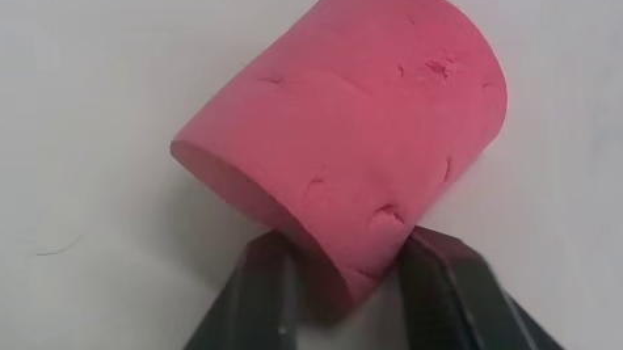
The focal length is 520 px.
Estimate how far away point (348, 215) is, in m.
0.081
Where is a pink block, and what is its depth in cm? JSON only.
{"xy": [333, 140], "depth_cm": 8.2}
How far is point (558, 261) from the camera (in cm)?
9.8
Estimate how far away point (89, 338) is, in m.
0.095
